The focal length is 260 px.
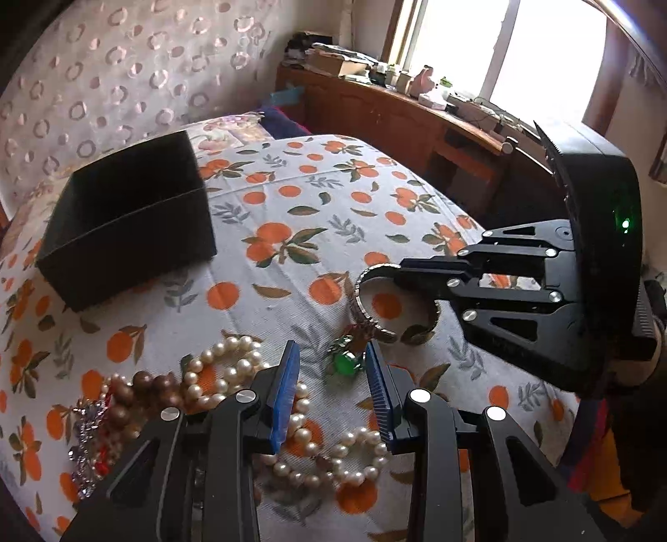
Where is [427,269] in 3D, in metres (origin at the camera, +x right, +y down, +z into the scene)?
(0.062, -0.009, 0.160)

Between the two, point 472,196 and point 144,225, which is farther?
point 472,196

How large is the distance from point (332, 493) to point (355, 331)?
9.4 cm

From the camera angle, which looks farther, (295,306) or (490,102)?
(490,102)

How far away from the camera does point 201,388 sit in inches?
4.49

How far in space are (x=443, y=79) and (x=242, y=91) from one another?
57.30 inches

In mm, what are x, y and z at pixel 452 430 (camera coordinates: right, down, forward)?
(35, 43, 60)

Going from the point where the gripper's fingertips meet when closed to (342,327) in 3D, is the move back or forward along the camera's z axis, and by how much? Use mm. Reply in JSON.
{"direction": "forward", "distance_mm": 24}

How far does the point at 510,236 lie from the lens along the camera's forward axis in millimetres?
146

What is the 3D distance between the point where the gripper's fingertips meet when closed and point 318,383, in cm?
2.0

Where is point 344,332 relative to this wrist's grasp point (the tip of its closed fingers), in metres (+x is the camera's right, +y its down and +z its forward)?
(0.007, -0.006, 0.022)

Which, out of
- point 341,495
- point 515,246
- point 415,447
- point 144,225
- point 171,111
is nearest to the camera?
point 415,447

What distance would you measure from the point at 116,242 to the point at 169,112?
2005mm

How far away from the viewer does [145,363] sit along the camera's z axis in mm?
113

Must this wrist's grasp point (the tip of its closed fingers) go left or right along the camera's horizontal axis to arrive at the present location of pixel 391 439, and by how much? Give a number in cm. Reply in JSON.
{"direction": "right", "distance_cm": 1.8}

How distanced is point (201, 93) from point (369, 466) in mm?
2167

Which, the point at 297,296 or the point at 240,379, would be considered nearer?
the point at 240,379

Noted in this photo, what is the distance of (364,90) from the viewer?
1158 millimetres

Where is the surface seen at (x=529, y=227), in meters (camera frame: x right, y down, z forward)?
(0.142, -0.041, 0.142)

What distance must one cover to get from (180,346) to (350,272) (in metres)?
0.123

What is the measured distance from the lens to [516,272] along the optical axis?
13.8 centimetres

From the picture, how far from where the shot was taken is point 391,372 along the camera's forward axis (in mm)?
94

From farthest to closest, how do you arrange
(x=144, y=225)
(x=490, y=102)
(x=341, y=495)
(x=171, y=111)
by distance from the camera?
(x=171, y=111) > (x=490, y=102) > (x=144, y=225) > (x=341, y=495)

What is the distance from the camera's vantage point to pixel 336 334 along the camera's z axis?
0.151 meters

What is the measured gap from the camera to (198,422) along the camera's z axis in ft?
0.213

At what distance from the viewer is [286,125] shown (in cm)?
102.1

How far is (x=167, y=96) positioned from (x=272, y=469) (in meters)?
2.121
